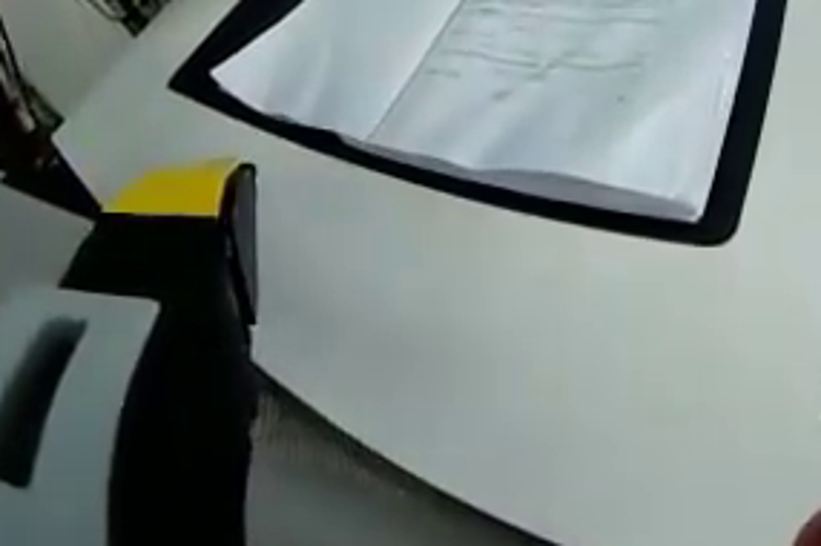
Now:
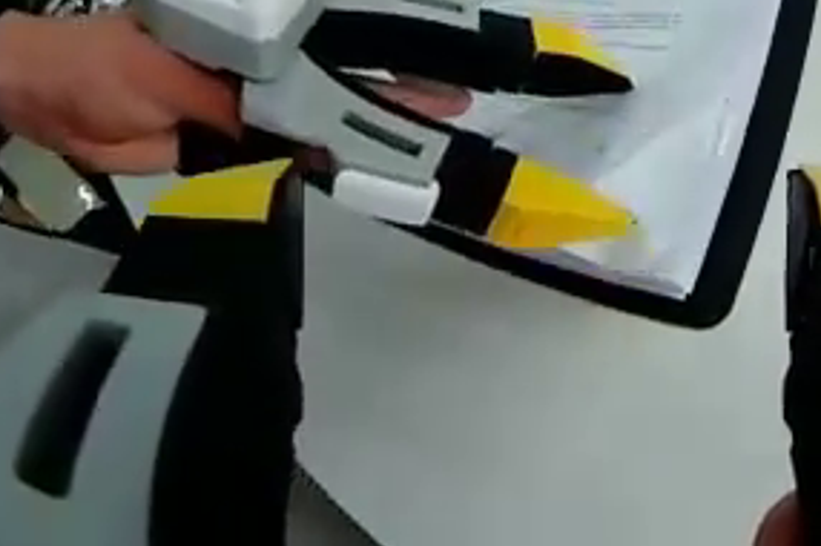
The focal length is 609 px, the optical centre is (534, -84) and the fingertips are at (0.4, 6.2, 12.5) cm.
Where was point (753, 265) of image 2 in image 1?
[750, 201]
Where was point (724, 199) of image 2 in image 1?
[722, 147]
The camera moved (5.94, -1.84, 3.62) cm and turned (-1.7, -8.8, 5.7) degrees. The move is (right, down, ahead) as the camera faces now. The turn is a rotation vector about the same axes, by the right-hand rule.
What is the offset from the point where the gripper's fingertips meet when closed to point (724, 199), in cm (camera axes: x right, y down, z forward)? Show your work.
Match in image 1: (722, 147)
Lens distortion: noticeable, but triangulation still works here
Without the rotation = (722, 147) rotated by (1.7, 8.8, -5.7) degrees = (851, 115)
Parallax in x = 851 - 724 = 127 px
Pixels from centre = 851 - 534 = 317 px
Depth = (focal length * move right - pixels from centre * move ahead) / parallax = (609 * 5.94 - 317 * 3.62) / 127 = (3617.46 - 1147.54) / 127 = 2469.92 / 127 = 19.4 cm
Right of the camera ~ 6.8 cm
Down from the camera ~ 10.2 cm
From the fingertips = (right, down, depth) - fingertips = (6.8, 10.2, 19.4) - (0.4, 6.2, 12.5) = (6.4, 4.0, 6.9) cm
Between the fingers? no
